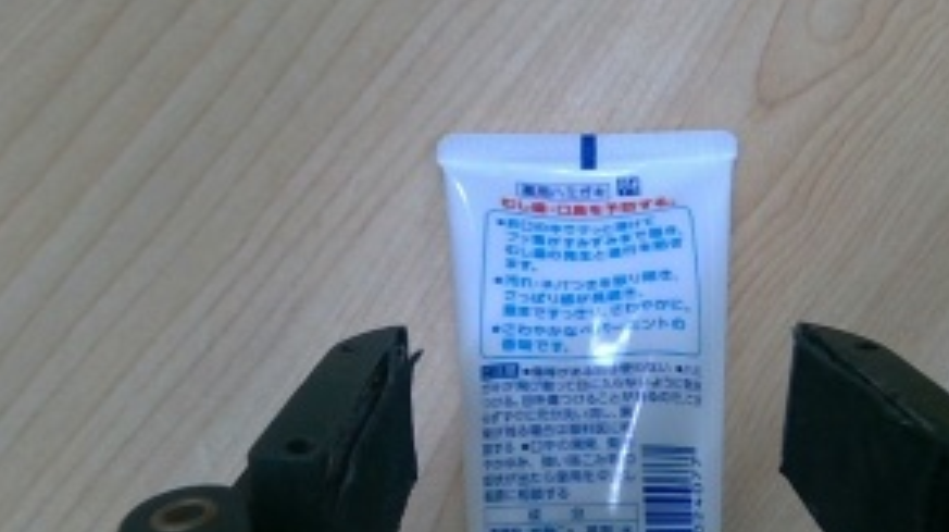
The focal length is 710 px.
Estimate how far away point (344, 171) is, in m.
0.154
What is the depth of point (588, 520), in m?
0.118
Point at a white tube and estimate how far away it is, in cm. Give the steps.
Location: (585, 435)
Endpoints: (471, 429), (722, 429)
Apparent size = 722 - 471 = 251 px
Physical size ≈ 4.6 cm
Depth = focal length * physical size / apparent size = 710 * 4.6 / 251 = 13.0 cm
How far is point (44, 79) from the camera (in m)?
0.157
